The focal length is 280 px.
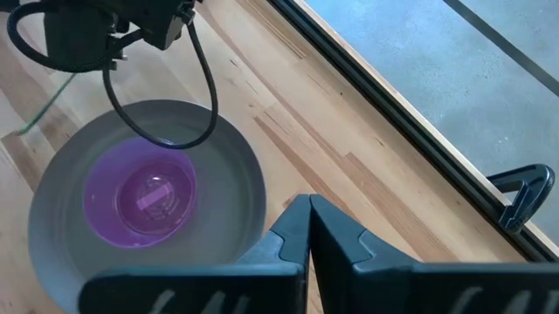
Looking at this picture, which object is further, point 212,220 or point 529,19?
point 529,19

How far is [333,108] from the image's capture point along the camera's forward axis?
1.299 ft

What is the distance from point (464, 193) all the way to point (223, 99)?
0.345 m

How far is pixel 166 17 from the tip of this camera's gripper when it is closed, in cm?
20.9

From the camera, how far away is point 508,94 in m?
1.400

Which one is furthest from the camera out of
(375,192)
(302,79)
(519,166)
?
(519,166)

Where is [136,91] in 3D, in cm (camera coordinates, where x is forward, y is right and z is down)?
(38.6, -20.1, -9.2)

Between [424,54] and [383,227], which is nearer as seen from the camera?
[383,227]

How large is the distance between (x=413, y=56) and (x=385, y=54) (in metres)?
0.145

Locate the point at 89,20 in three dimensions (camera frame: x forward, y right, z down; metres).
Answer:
(0.232, -0.160, -0.114)

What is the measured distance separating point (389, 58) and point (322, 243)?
59.81 inches

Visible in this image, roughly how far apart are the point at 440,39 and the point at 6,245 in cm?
176.6

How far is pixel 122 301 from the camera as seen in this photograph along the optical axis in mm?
37

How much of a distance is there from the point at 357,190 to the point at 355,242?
30.7cm

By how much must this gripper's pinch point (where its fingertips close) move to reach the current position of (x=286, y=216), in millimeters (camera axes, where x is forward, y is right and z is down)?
(-25, -10, -1)

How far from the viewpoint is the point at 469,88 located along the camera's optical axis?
1.394m

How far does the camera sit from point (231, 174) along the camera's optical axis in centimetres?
36.0

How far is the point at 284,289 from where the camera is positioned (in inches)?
1.40

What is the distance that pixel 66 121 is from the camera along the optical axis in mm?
367

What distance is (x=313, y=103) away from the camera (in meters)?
0.397

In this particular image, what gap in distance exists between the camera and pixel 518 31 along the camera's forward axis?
151.5cm

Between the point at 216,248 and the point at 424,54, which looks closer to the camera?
the point at 216,248

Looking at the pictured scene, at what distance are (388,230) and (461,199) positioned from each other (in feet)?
0.361

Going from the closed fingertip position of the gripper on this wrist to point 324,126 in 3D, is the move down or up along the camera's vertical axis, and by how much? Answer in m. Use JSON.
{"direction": "up", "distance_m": 0.062}

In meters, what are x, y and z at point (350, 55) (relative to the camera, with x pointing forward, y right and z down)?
(0.408, 0.096, -0.148)

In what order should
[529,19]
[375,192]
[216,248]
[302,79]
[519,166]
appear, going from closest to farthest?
[216,248], [375,192], [302,79], [519,166], [529,19]

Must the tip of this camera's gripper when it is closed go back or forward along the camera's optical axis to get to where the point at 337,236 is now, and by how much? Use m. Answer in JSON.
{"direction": "back", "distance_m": 0.037}
